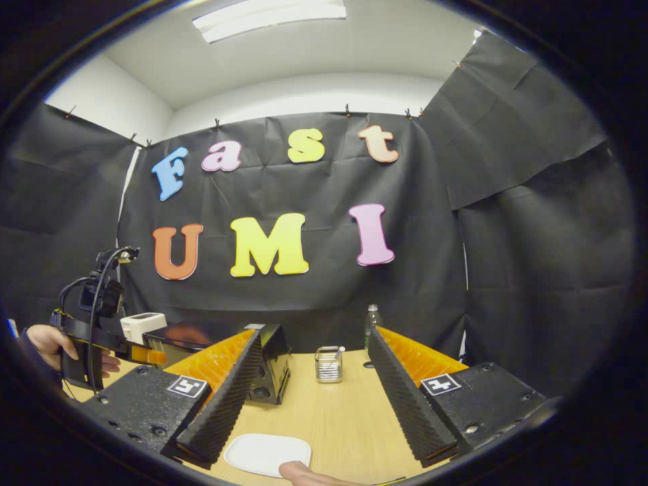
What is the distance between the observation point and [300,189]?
1.010 metres

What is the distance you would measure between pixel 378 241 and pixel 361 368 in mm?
596

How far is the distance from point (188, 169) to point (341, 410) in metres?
1.398

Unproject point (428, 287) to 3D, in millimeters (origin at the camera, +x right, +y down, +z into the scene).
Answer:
(471, 224, 878)

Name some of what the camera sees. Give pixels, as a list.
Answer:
- plate [268, 453]
- glass jar [329, 364]

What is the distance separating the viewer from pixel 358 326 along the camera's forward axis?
86.6 centimetres

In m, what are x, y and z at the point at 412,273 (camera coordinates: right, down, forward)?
(0.396, 0.153, 0.908)

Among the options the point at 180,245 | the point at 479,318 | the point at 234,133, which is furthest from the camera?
the point at 234,133

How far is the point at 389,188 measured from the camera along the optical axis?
0.991 metres

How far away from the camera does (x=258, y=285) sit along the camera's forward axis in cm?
89.7

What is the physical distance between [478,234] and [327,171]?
31.43 inches

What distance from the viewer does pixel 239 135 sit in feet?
3.569

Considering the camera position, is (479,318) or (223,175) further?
(223,175)

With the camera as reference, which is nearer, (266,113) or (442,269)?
(442,269)

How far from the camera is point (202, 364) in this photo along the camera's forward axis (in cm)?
8.4

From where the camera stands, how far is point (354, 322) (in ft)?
2.855

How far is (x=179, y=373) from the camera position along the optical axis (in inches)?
2.70

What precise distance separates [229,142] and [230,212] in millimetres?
529
